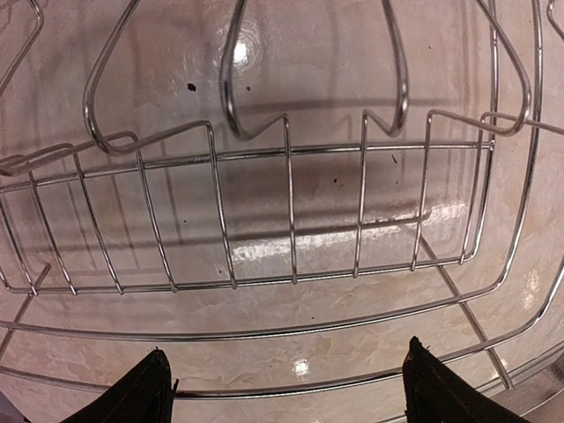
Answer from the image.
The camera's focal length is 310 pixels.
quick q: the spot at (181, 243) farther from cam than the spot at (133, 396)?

yes

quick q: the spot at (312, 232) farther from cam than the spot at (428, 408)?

yes

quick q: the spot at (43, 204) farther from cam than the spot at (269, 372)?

no

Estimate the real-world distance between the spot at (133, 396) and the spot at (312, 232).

0.119 m

